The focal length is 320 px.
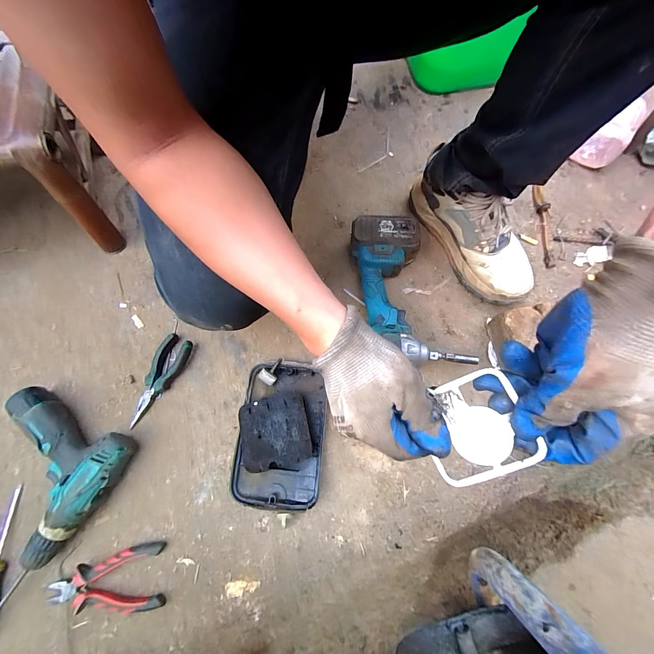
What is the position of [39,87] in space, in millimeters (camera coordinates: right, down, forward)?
(-358, -298, 401)

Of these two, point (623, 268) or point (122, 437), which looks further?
point (122, 437)

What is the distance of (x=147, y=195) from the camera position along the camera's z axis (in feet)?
0.86

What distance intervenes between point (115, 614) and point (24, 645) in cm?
10.2

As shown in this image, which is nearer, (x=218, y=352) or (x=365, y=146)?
(x=218, y=352)

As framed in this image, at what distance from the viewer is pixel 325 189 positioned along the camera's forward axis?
0.62 m

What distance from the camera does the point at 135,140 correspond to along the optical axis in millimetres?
231

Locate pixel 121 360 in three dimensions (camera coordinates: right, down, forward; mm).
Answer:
(-326, 53, 511)

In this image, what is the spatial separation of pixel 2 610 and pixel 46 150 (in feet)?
1.82

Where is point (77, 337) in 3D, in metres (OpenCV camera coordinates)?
(-0.396, 0.017, 0.512)

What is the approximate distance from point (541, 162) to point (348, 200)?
0.33 m

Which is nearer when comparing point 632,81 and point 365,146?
point 632,81

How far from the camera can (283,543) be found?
1.434 feet

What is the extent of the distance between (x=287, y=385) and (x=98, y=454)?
265mm

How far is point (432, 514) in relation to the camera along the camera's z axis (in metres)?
0.45

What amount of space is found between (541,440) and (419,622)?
26.1cm

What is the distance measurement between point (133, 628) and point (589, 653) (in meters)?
0.49

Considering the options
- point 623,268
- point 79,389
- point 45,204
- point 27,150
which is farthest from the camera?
point 45,204

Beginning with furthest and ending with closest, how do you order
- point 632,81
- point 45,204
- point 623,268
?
point 45,204, point 632,81, point 623,268

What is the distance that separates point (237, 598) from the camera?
1.359 feet

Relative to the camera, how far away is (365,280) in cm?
51.7

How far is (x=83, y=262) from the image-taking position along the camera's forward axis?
1.778 feet

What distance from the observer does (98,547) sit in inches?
16.64
